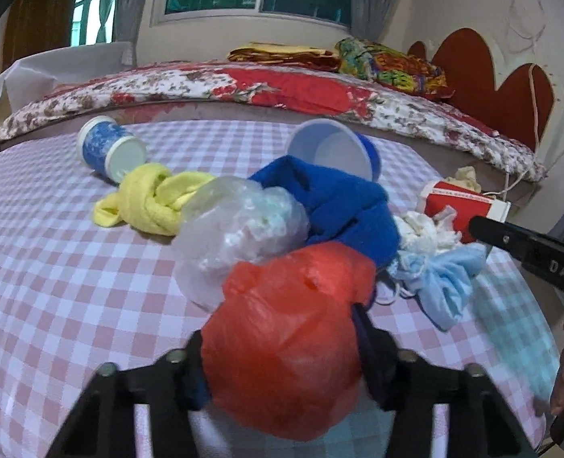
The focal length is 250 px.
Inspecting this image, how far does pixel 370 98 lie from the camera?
456mm

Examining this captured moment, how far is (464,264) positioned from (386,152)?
0.299m

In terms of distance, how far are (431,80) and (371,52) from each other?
1.227 feet

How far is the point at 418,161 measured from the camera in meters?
0.385

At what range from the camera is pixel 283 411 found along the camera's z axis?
71mm

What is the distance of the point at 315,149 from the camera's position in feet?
0.655

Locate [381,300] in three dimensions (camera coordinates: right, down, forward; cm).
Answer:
(6.7, 4.8, 15.3)

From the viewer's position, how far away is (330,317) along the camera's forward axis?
0.285 feet

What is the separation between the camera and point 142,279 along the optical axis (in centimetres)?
14.7

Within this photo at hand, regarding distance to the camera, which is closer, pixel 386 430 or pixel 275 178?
pixel 386 430

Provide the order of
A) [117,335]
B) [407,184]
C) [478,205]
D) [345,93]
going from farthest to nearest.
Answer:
1. [345,93]
2. [407,184]
3. [478,205]
4. [117,335]

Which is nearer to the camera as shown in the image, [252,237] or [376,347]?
[376,347]

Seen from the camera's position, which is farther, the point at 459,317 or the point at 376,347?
the point at 459,317

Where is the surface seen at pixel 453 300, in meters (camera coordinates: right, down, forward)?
(0.114, 0.046, 0.130)

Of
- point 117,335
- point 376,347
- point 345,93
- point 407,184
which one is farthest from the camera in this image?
point 345,93

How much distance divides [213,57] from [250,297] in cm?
213.2

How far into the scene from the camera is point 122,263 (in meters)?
0.155

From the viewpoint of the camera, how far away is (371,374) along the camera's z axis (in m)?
0.075

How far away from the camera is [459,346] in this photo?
12.3 cm

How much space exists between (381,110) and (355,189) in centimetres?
41.8

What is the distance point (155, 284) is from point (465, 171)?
33.9 centimetres

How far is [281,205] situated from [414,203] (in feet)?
0.643

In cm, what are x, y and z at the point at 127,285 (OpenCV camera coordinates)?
(-10.6, 3.6, 14.1)
